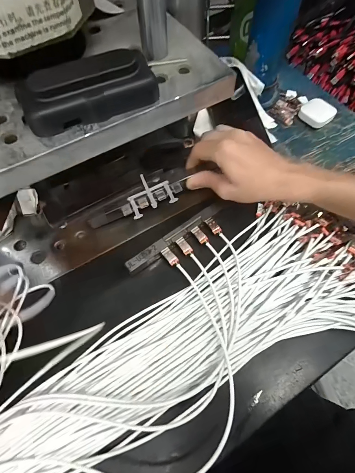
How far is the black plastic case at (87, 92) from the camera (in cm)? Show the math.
Edges: (22, 109), (152, 72)
Real size ≈ 10.5 cm
Size in pixels = √((152 - 22)² + (109 - 72)²) = 135 px
Focal length ≈ 260 px
Depth = focal length · real size / size in pixels = 260 · 10.5 / 135 = 20.2 cm
